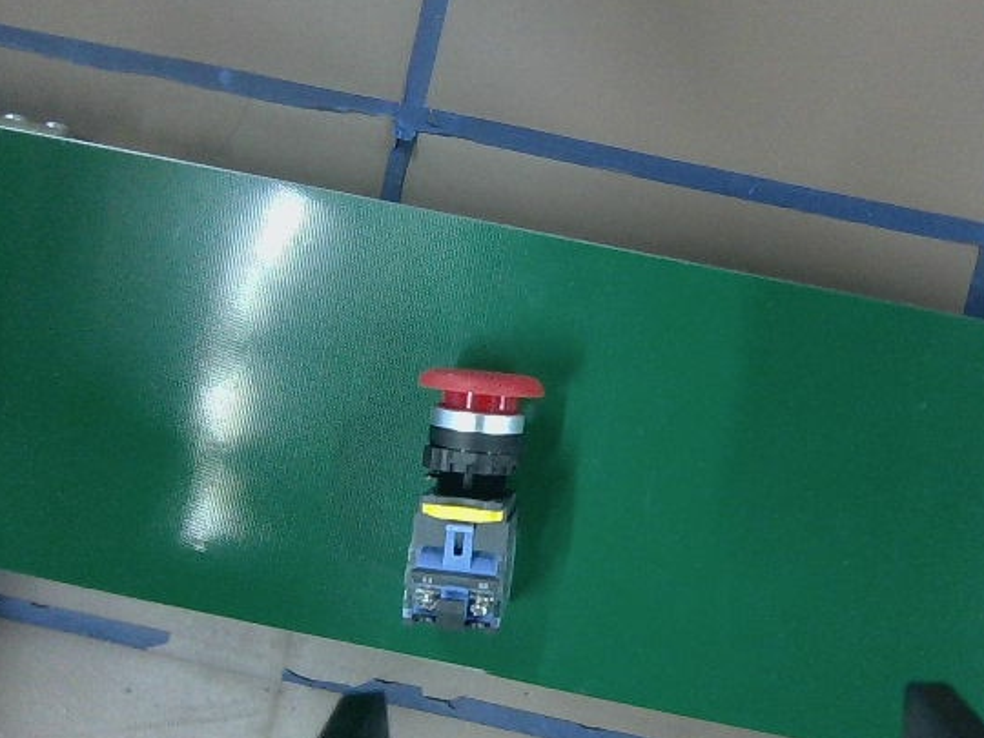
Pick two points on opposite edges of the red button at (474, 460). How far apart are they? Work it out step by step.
Physical size ≈ 8.3 cm
Opposite edges: (459, 628), (483, 370)
Size in pixels = √((483 - 459)² + (628 - 370)²) = 259 px
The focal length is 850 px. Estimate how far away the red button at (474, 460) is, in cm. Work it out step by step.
Depth = focal length · physical size / size in pixels = 850 · 8.3 / 259 = 27.2 cm
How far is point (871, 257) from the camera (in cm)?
34.3
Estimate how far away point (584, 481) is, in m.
0.287
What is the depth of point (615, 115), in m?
0.342
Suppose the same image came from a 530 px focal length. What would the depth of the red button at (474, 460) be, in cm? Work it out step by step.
Depth = focal length · physical size / size in pixels = 530 · 8.3 / 259 = 17.0 cm
